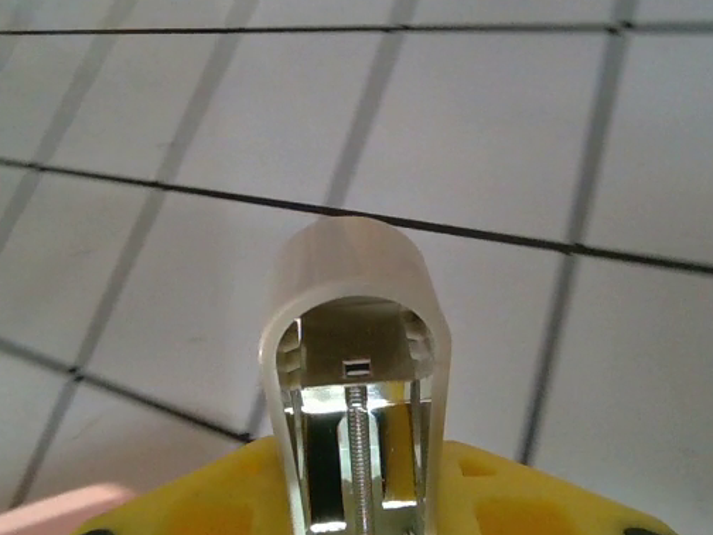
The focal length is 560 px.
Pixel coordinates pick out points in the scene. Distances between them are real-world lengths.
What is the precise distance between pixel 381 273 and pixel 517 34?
221 millimetres

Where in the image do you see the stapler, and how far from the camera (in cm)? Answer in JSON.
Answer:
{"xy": [355, 333], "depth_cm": 7.0}

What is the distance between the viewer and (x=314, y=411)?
2.72 inches

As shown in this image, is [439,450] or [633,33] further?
[633,33]

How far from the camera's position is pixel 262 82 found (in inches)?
11.34

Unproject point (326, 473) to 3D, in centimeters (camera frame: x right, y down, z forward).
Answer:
(-0.4, 2.6, 7.1)

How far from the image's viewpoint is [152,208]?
282 mm

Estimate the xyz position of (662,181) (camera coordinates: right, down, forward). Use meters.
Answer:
(0.109, -0.031, 0.199)

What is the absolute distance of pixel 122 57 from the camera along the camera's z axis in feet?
1.112

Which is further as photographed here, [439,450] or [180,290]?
[180,290]

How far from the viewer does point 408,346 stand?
0.068 meters

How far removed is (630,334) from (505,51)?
5.24 inches

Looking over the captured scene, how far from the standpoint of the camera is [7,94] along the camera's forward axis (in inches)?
14.50

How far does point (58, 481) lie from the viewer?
0.239 m

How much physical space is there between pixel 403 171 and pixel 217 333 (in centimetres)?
10.6

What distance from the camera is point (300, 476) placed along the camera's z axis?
69mm

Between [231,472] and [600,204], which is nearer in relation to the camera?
[231,472]

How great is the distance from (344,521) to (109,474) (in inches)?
7.71
